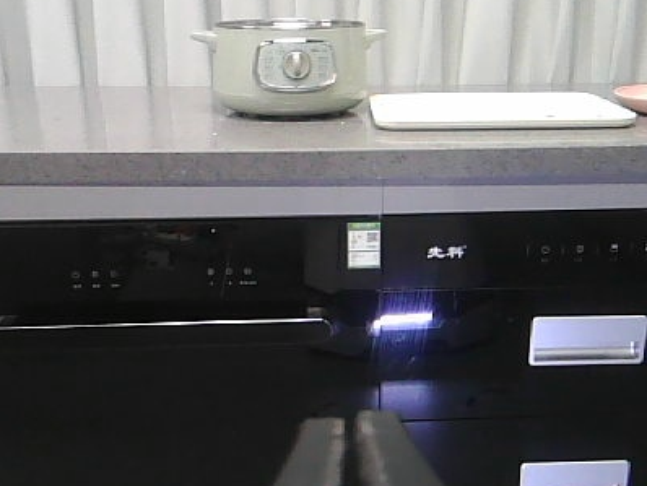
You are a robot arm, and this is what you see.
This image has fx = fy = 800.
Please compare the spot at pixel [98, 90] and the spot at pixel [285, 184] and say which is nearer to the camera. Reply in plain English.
The spot at pixel [285, 184] is nearer the lens.
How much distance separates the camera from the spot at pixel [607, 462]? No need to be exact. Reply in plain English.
It's about 120 centimetres away.
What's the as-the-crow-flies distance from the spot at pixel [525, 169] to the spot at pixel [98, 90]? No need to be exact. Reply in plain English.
It comes to 89 centimetres.
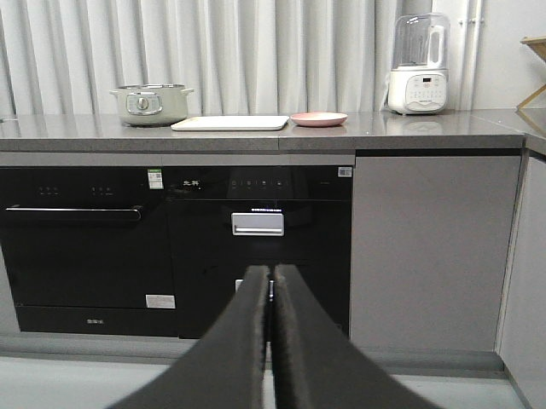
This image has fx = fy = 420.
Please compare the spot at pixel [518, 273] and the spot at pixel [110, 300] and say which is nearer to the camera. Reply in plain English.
The spot at pixel [518, 273] is nearer the lens.
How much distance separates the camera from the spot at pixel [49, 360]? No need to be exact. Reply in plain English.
It's about 155 centimetres away.
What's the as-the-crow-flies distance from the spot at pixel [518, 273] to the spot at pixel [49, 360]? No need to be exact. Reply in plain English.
It comes to 161 centimetres.
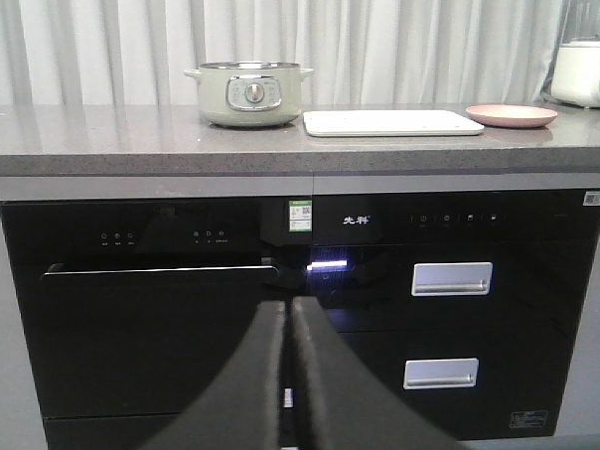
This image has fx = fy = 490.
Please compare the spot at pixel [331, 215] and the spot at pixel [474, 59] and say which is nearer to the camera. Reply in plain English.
The spot at pixel [331, 215] is nearer the lens.
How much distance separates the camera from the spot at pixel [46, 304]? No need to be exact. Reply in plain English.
It's about 98 centimetres away.
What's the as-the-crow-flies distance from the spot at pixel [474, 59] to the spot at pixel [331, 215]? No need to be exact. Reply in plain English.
It comes to 82 centimetres.
